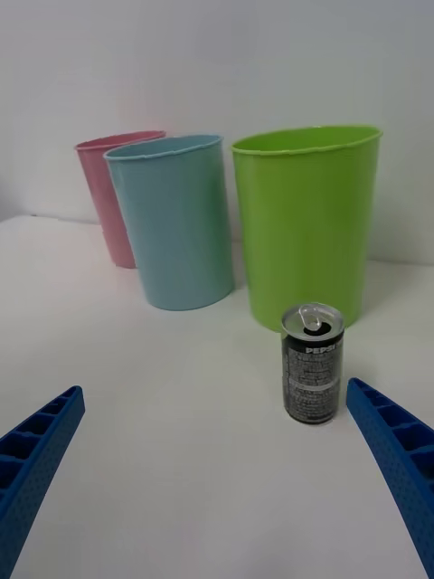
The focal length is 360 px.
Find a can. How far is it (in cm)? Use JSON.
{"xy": [311, 364], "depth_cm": 28.8}
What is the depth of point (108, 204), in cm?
61.5
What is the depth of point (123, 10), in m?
0.609
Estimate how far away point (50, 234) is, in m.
0.915
